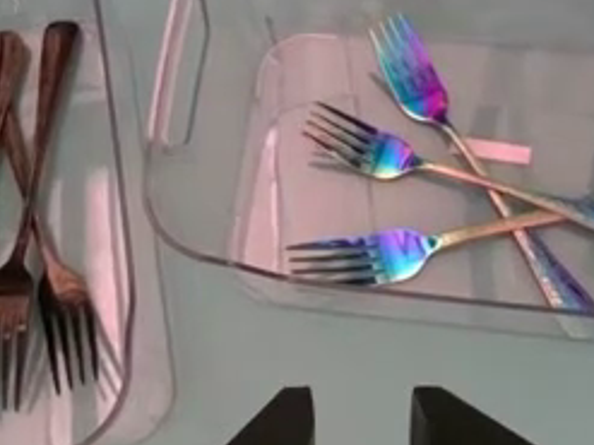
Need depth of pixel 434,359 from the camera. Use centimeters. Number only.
35.9
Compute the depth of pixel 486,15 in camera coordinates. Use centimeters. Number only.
41.4
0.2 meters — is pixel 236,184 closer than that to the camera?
No.
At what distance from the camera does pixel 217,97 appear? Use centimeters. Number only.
41.2
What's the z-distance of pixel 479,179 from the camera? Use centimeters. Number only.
37.9
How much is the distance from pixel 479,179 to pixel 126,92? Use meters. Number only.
0.188
